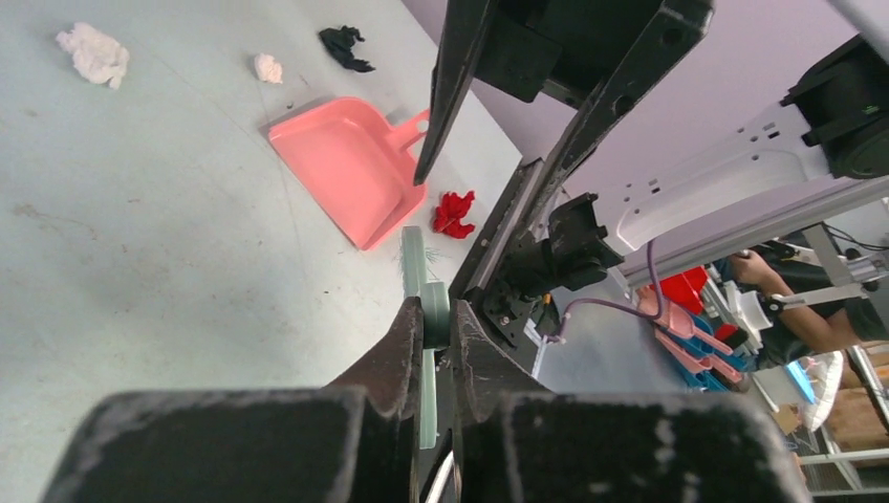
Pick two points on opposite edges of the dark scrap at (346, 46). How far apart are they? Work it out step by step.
Real span ~ 6.2 cm
Endpoints: (336, 28), (360, 71)
Span in the image = sqrt((360 - 336)**2 + (71 - 28)**2) = 49 px
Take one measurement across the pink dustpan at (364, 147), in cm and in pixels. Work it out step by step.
Real span ~ 14.1 cm
Endpoints: (329, 103), (415, 210)
Span in the image = sqrt((415 - 329)**2 + (210 - 103)**2) = 137 px
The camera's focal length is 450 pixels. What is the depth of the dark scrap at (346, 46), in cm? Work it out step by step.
Depth = focal length * real span / span in the image = 450 * 6.2 / 49 = 56.9 cm
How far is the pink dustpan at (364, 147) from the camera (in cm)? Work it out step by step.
Depth = focal length * real span / span in the image = 450 * 14.1 / 137 = 46.3 cm
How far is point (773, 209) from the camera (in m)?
0.732
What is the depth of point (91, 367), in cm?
25.7
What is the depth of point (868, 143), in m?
0.338
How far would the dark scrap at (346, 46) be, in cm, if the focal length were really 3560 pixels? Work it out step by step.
Depth = focal length * real span / span in the image = 3560 * 6.2 / 49 = 450.4 cm
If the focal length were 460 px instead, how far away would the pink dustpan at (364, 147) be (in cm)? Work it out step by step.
Depth = focal length * real span / span in the image = 460 * 14.1 / 137 = 47.3 cm
